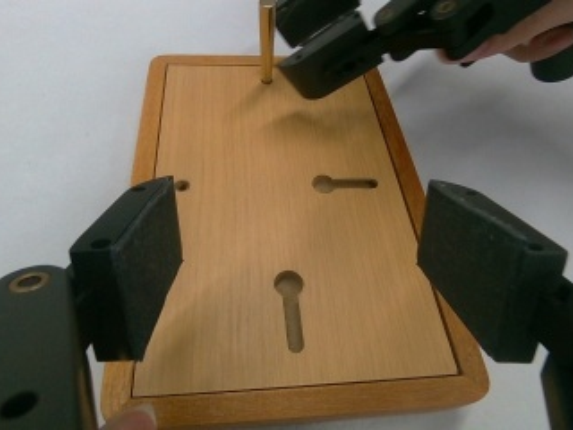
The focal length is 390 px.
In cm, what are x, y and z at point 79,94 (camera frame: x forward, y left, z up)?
(20.6, 11.2, 6.6)

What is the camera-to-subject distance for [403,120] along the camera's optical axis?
22.1 centimetres

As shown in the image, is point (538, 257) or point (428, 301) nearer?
point (538, 257)

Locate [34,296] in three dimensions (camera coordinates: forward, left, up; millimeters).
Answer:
(65, 43, -14)

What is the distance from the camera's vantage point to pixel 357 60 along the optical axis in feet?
0.524

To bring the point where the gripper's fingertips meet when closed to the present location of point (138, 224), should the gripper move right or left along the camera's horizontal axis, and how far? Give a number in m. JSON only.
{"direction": "left", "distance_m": 0.031}

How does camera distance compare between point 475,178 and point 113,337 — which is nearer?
point 113,337

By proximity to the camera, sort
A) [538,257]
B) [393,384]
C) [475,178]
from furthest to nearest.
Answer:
[475,178] > [393,384] > [538,257]

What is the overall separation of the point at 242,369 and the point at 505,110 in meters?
0.215

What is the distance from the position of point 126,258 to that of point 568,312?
79 mm

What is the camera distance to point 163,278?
91mm

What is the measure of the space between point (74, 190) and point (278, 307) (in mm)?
112

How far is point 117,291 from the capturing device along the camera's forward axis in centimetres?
7.1

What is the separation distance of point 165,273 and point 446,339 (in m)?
0.095

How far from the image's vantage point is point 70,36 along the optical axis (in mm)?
233

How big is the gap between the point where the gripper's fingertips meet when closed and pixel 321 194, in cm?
5.6

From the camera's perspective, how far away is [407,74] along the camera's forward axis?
24.6 centimetres

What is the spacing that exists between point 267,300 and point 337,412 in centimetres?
4.0

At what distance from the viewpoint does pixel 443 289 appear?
0.317 ft

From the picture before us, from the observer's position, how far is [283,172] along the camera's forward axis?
167 millimetres

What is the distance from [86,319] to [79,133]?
14.9 cm

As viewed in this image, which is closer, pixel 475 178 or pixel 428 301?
pixel 428 301

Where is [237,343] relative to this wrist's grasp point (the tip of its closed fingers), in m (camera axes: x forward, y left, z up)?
(0.018, 0.017, -0.046)

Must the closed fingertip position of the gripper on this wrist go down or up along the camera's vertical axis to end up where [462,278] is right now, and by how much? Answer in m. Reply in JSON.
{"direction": "down", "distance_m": 0.019}

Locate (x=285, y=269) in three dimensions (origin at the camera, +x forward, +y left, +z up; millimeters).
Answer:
(139, 0, -20)

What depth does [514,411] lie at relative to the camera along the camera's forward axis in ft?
0.462

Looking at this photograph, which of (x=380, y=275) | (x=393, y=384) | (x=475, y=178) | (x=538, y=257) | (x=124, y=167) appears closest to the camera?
(x=538, y=257)
